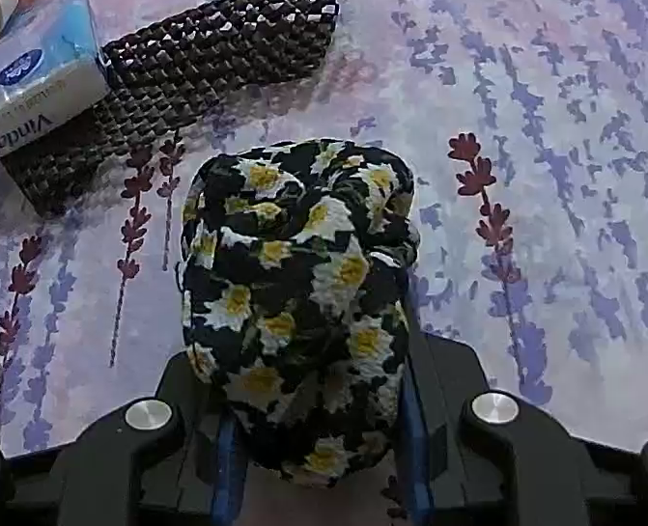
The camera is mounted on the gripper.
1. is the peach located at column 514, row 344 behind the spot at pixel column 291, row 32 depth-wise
Peach not visible
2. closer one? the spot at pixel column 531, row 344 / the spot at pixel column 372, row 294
spot at pixel column 372, row 294
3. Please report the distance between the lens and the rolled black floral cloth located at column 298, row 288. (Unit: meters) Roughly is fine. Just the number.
0.08
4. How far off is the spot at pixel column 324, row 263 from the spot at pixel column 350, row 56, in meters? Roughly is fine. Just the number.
0.11
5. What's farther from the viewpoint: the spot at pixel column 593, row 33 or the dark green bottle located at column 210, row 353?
Not in view
